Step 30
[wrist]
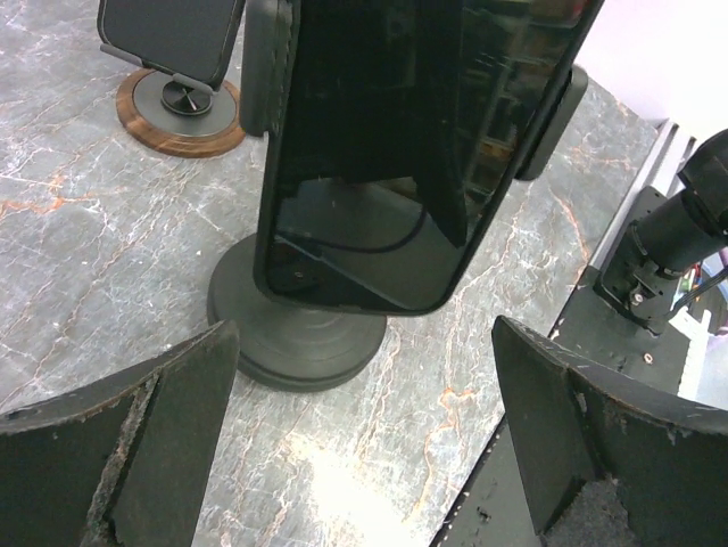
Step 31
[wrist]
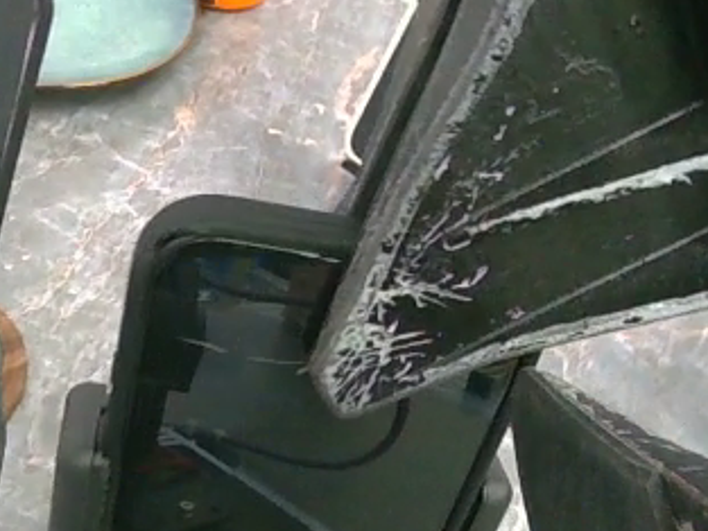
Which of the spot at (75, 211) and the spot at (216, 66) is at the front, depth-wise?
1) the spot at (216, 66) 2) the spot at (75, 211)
2
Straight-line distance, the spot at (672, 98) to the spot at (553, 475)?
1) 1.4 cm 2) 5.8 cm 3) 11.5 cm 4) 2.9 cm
2
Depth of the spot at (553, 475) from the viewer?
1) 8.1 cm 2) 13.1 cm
2
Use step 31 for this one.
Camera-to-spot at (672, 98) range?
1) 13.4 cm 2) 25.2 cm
1
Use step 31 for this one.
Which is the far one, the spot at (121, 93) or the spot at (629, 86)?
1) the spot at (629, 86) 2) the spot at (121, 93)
2
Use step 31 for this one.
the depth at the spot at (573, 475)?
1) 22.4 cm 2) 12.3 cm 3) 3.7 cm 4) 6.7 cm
2
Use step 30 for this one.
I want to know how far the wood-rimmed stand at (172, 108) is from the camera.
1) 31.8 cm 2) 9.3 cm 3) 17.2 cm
1
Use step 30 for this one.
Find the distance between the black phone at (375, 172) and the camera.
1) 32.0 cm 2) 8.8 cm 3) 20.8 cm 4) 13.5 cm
4
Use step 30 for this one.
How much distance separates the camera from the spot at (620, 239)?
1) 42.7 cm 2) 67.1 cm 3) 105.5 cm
1
